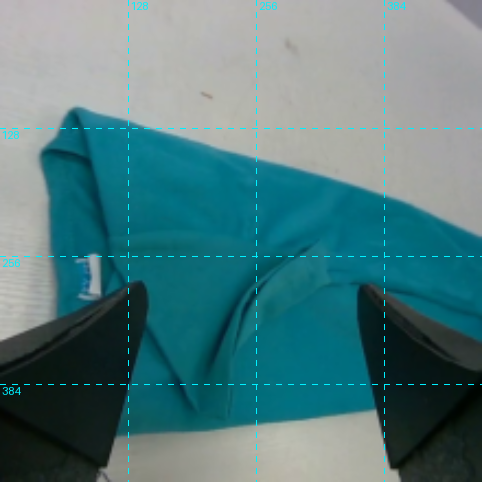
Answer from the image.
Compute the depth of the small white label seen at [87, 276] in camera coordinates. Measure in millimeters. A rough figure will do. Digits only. 233
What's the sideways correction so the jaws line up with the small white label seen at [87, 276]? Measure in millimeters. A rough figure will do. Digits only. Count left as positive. 102
